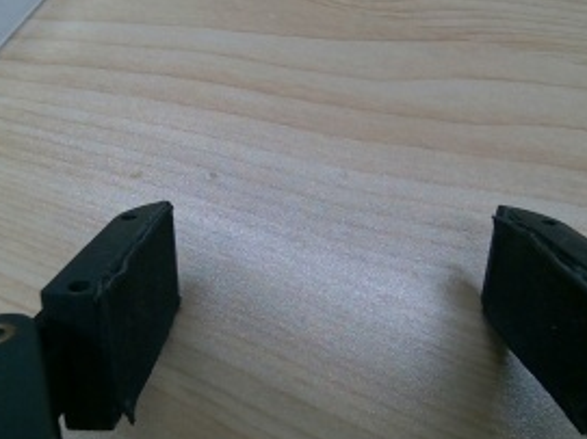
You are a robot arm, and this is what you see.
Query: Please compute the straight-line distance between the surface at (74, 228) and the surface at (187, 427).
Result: around 5.5 cm
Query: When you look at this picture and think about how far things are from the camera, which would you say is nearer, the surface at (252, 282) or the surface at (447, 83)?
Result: the surface at (252, 282)
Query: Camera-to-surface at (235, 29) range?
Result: around 14.6 cm
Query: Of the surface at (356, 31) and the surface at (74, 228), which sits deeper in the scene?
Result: the surface at (356, 31)
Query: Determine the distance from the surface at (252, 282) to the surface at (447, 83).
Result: around 8.1 cm
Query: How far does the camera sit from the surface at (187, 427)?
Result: around 9.3 cm
